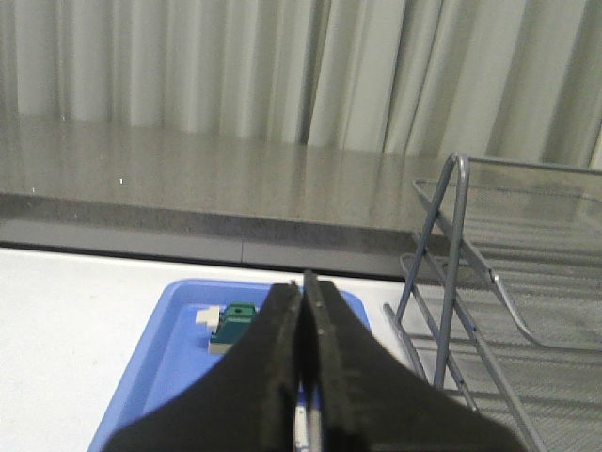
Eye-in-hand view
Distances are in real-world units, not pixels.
The spot at pixel (x=195, y=273) to the spot at pixel (x=208, y=69), how far? Answer in a sentence. The distance of the spot at pixel (x=195, y=273) from the spot at pixel (x=208, y=69) is about 25.9 inches.
Give me the direct distance from the spot at pixel (x=534, y=153) to the spot at pixel (x=513, y=56). Answer in a sentence. Between the spot at pixel (x=534, y=153) and the spot at pixel (x=513, y=56), the distance is 10.7 inches.
Say how far the spot at pixel (x=244, y=333) is from the spot at pixel (x=268, y=136). Answer in a sentence. The distance of the spot at pixel (x=244, y=333) from the spot at pixel (x=268, y=136) is about 47.3 inches.
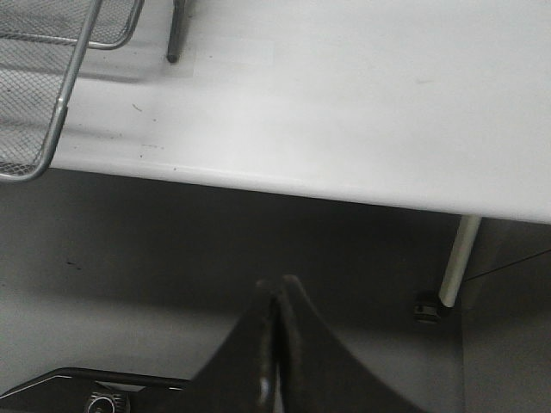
The spot at pixel (x=423, y=121) to the spot at pixel (x=162, y=197), how far? Answer in a sentence. The distance of the spot at pixel (x=423, y=121) from the spot at pixel (x=162, y=197) is about 33.8 inches.
Give me the direct distance from the spot at pixel (x=117, y=393) to the spot at pixel (x=221, y=304). Answer in a sentence. Between the spot at pixel (x=117, y=393) and the spot at pixel (x=221, y=304), the distance is 12.0 inches.
Say how far the spot at pixel (x=111, y=305) is from the spot at pixel (x=490, y=160). Answer in a sentence. The distance of the spot at pixel (x=111, y=305) from the spot at pixel (x=490, y=160) is about 37.2 inches.
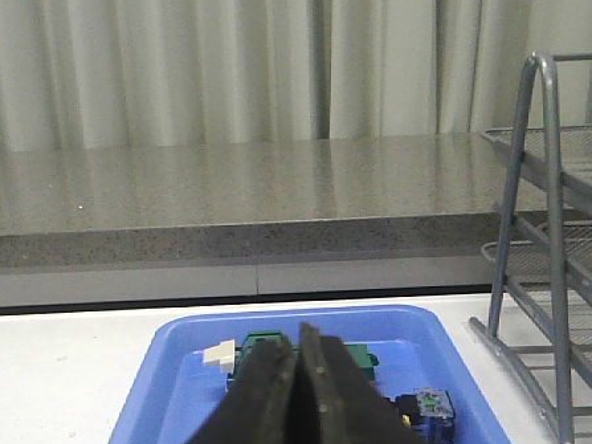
The spot at pixel (x=293, y=85) to the spot at pixel (x=501, y=5), how far? Answer in a sentence. The distance of the spot at pixel (x=293, y=85) from the spot at pixel (x=501, y=5) is about 15.8 inches.
Give me the direct distance from the spot at pixel (x=550, y=394) to the spot at pixel (x=88, y=60). Answer in a sentence. Between the spot at pixel (x=550, y=394) and the spot at pixel (x=88, y=60), the distance is 39.6 inches.
Say how far the spot at pixel (x=44, y=267) is from the spot at pixel (x=376, y=35). Answer in a sentence. The distance of the spot at pixel (x=44, y=267) from the spot at pixel (x=376, y=35) is about 30.3 inches.
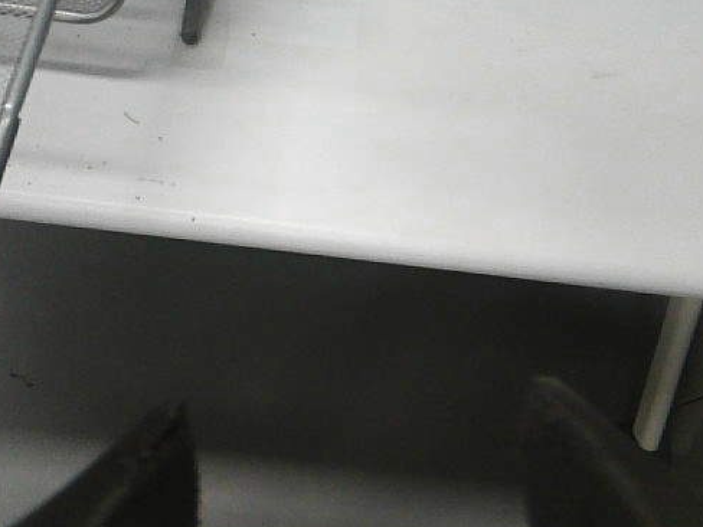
The spot at pixel (x=239, y=295) to the spot at pixel (x=290, y=192), how far? Answer in a sentence. The distance of the spot at pixel (x=239, y=295) from the spot at pixel (x=290, y=192) is about 30.5 inches.
Give me the direct distance from the spot at pixel (x=111, y=111) to the spot at pixel (x=232, y=341). Answer in a sentence. Between the spot at pixel (x=111, y=111) and the spot at pixel (x=232, y=341), the distance is 29.7 inches.
Say how far the spot at pixel (x=395, y=170) is from the spot at pixel (x=595, y=28). Answer in a sentence. The distance of the spot at pixel (x=395, y=170) from the spot at pixel (x=595, y=28) is about 6.2 inches.
